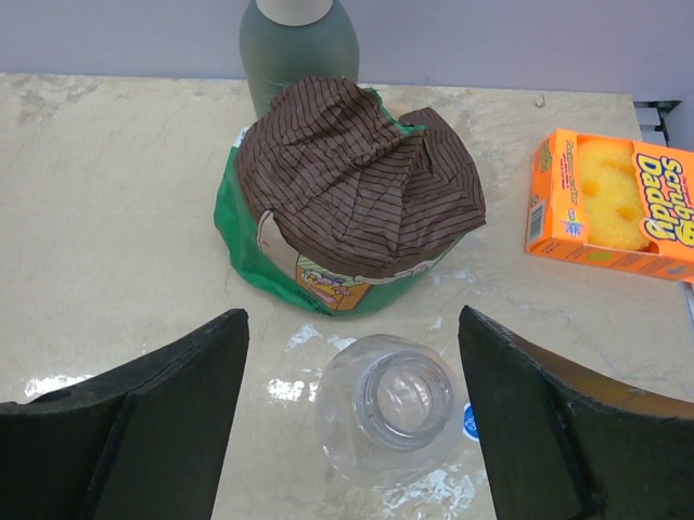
Query: Does the end effector need a leftward or rightward shift to align with the cap located at [293, 16]? Answer in a sentence.
Result: I'd say left.
Query: How far forward, along the gripper's axis, is the bottle located at [293, 40] from the tips of the jaws, in millimetres? Tell me briefly.
Result: About 198 millimetres along the axis.
Query: Lateral offset direction of the bottle located at [293, 40] relative to the TCP: left or right? Tell me briefly.
Result: Left.
